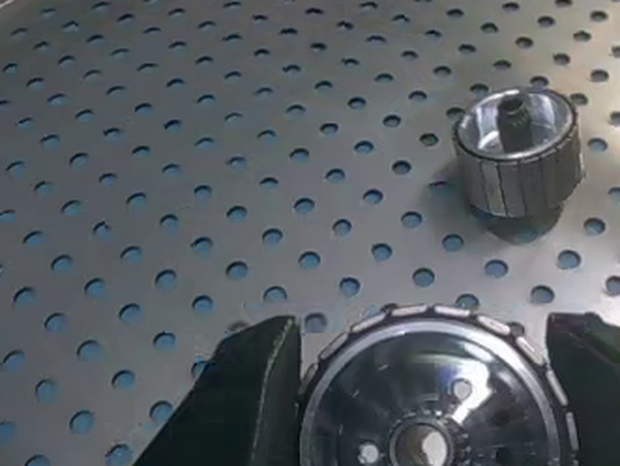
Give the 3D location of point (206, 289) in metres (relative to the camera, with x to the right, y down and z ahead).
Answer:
(-0.030, 0.017, 0.223)

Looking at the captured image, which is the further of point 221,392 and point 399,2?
point 399,2

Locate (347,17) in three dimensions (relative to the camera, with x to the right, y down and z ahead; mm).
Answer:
(15, -83, 291)

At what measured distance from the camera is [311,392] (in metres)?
0.10

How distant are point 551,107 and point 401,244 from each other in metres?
0.06

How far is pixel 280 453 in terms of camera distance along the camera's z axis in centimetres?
8.8

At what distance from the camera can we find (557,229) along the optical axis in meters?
0.22

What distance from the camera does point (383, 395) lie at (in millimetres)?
97

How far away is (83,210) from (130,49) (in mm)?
78

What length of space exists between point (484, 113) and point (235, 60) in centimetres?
10.4

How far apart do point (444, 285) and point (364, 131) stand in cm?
6.6

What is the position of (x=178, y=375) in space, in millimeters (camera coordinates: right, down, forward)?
(-36, 40, 207)

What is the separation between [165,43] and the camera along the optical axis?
29.3 centimetres

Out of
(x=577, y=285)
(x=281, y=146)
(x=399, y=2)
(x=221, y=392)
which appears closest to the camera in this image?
(x=221, y=392)

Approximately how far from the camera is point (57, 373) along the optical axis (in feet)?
0.70

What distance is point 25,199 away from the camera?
25.4 cm

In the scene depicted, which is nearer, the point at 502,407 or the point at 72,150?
the point at 502,407

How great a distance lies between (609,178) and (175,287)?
140mm

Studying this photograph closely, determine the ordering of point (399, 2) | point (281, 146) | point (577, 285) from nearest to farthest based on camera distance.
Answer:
point (577, 285) → point (281, 146) → point (399, 2)

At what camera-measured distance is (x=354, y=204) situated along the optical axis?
235 millimetres

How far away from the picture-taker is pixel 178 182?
24.9 cm

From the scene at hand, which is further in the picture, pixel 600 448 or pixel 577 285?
pixel 577 285
